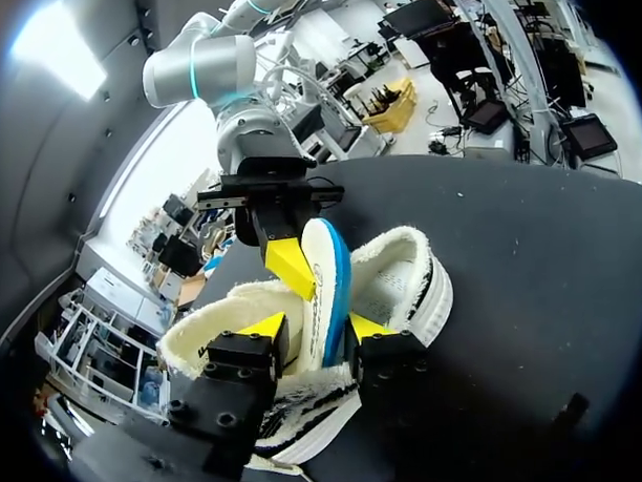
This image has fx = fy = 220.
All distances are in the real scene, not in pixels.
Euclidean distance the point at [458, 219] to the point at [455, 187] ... 4.1 centimeters.
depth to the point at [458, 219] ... 16.4 centimeters.
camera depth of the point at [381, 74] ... 374.5 centimeters.
